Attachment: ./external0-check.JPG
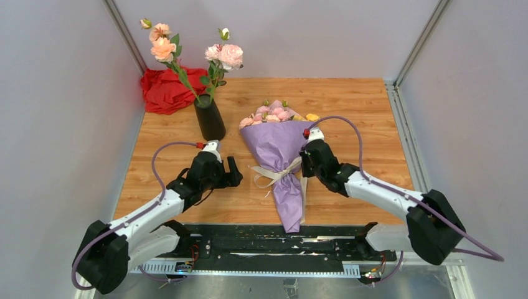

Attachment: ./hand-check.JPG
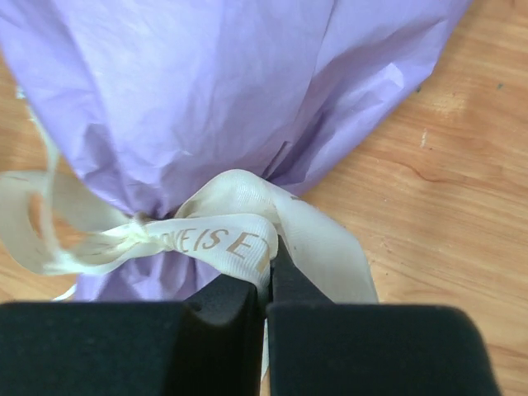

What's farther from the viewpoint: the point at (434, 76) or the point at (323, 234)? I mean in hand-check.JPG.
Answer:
point at (434, 76)
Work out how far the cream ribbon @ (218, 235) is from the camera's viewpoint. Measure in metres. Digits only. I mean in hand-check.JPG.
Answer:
0.128
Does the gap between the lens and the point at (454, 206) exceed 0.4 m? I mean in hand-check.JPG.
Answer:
no
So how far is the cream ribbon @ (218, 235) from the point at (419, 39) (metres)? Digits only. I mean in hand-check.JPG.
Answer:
0.131
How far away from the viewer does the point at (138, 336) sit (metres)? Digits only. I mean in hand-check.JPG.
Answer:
0.032
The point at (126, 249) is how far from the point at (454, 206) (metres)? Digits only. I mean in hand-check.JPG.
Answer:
0.181
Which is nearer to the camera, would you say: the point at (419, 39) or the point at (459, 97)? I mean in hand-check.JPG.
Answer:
point at (419, 39)
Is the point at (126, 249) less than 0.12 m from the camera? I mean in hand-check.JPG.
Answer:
no
